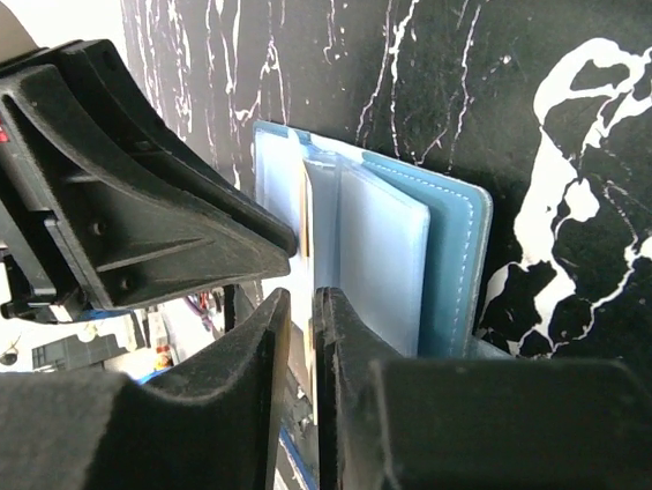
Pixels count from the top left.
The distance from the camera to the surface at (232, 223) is 18.7 centimeters.
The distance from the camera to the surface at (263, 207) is 22.8 centimeters.
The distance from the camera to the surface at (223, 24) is 25.0 centimeters.
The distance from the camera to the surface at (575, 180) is 9.4 centimeters.
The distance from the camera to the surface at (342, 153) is 16.3 centimeters.
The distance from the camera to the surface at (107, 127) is 18.9 centimeters.
